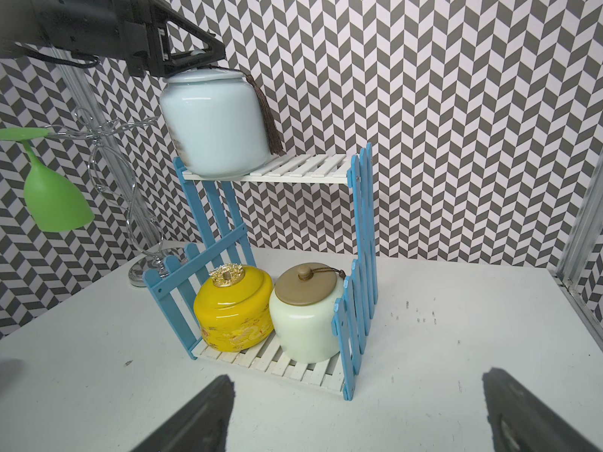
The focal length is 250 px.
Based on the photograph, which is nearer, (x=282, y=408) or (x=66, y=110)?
(x=282, y=408)

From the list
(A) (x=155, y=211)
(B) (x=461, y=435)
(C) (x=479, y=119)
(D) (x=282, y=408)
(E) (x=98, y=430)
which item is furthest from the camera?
(A) (x=155, y=211)

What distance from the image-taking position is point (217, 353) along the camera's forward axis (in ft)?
1.443

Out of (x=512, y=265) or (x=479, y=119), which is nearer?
(x=479, y=119)

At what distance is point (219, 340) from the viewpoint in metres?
0.420

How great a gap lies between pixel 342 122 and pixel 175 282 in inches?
16.60

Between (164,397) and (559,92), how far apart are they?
79.3 centimetres

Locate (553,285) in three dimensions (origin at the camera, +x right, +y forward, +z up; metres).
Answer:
(0.536, 0.457, -0.118)

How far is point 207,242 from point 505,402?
501 millimetres

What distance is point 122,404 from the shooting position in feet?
1.344

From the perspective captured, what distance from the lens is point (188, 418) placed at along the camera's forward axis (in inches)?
2.91

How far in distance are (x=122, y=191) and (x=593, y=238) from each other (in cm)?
121.0

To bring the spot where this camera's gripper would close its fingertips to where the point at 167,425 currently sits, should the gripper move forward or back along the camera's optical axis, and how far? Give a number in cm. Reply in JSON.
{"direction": "back", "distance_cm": 1.9}

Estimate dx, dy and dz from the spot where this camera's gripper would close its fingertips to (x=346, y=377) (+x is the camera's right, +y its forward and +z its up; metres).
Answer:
(0.042, 0.234, -0.134)

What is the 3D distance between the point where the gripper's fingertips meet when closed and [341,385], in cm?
31.9

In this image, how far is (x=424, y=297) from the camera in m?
0.488

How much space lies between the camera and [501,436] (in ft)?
0.224

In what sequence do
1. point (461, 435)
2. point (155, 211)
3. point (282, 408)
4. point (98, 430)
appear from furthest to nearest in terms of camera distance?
point (155, 211)
point (98, 430)
point (282, 408)
point (461, 435)

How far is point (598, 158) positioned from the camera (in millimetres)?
392

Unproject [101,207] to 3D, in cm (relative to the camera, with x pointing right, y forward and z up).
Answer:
(-56.9, 84.0, 4.7)

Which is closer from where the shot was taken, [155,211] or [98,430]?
[98,430]

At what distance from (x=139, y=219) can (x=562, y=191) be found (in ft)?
3.687

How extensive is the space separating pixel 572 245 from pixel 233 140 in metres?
0.681

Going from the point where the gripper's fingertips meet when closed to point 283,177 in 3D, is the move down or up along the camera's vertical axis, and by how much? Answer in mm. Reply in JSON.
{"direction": "up", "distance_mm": 112}

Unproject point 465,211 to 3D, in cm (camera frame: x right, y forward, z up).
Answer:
(37.0, 52.0, 3.1)

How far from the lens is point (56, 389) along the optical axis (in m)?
0.456

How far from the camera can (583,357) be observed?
32.9 cm
